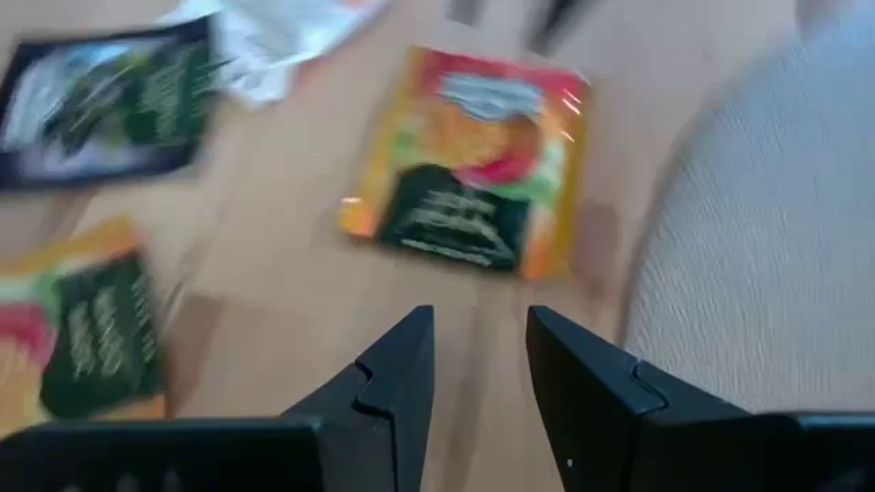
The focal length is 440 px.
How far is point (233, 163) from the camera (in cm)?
14.3
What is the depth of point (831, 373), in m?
0.11
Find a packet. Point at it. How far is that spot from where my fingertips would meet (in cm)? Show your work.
Where the fingertips would meet: pixel (486, 322), depth: about 10.9 cm
Packet: pixel (470, 156), depth: about 13.7 cm
Ahead = object depth - fingertip depth = 13.7 - 10.9 = 2.8 cm
Right of the fingertips: about -0.2 cm
Down from the fingertips: about -4.6 cm
Distance = sqrt(ahead^2 + right^2 + down^2) = sqrt(2.8^2 + (-0.2)^2 + (-4.6)^2) = 5.4 cm
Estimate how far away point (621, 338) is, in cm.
11.7
